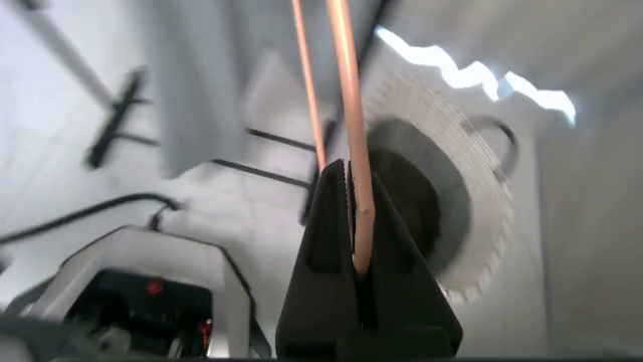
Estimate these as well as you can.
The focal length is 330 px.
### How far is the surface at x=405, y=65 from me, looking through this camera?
140.7 centimeters

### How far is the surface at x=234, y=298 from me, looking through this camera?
76.3 centimeters

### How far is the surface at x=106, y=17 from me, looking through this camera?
123.6 centimeters

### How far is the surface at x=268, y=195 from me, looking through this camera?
111.7 centimeters

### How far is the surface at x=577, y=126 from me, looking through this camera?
121.9 centimeters

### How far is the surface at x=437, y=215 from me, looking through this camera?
100.9 centimeters

